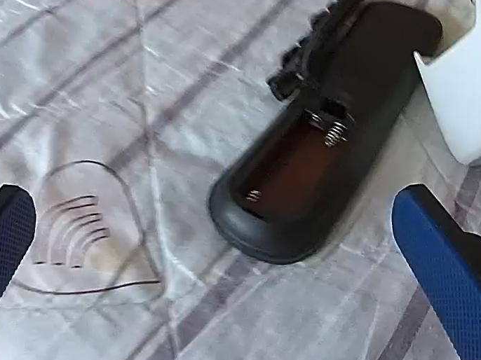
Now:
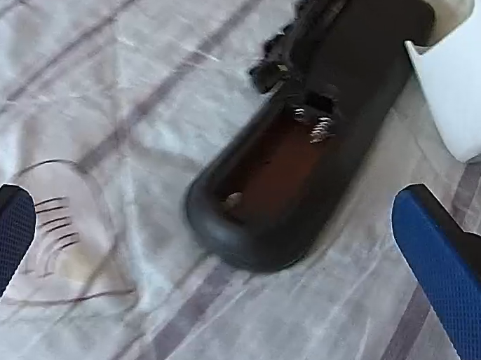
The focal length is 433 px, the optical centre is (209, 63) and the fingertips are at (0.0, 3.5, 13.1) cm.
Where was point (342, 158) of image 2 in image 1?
[353, 161]
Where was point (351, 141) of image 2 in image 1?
[361, 145]
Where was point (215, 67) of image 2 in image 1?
[236, 76]
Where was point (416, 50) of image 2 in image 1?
[423, 61]
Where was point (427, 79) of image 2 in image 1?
[433, 88]
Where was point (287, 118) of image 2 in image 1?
[303, 123]
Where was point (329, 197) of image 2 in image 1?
[342, 196]
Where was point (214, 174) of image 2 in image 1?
[236, 175]
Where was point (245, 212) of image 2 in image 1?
[265, 209]
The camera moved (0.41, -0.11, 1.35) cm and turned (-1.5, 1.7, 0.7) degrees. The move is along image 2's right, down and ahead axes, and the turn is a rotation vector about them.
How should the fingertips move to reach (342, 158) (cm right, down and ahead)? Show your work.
In image 1: (353, 161)
Lens distortion: large, but it mostly cancels out here
Corrected for the turn = (353, 161) rotated by (1.5, -1.7, -0.7) degrees = (339, 147)
Shift in y = 147 - 158 = -11 px
Pixels from centre = 147 - 63 = 84 px
Depth = (focal length × move down - pixels from centre × move ahead) / shift = (433 × (-0.11) - 84 × 1.35) / (-11) = (-47.63 - 113.4) / (-11) = -161.03 / (-11) = 14.6 cm
Right of the camera ≈ 4.7 cm
Down from the camera ≈ 3.4 cm
Offset = (right, down, depth) - fingertips = (4.7, 3.4, 14.6) - (0.0, 3.5, 13.1) = (4.7, -0.1, 1.5) cm
Between the fingers? maybe
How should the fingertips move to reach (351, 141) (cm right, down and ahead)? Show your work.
In image 1: (361, 145)
Lens distortion: too large to triangulate
Estimated depth ≈ 14.0 cm
Right of the camera ≈ 4.8 cm
Down from the camera ≈ 2.6 cm
Offset = (right, down, depth) - fingertips = (4.8, 2.6, 14.0) - (0.0, 3.5, 13.1) = (4.8, -0.9, 0.9) cm
Between the fingers? maybe
